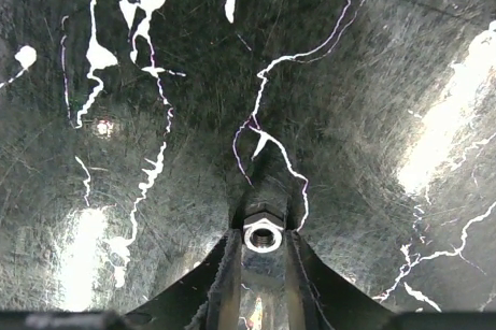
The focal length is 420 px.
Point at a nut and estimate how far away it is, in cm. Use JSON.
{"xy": [264, 229], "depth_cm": 14.7}
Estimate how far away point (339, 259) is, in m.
0.16
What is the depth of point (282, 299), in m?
0.17
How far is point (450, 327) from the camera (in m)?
0.03
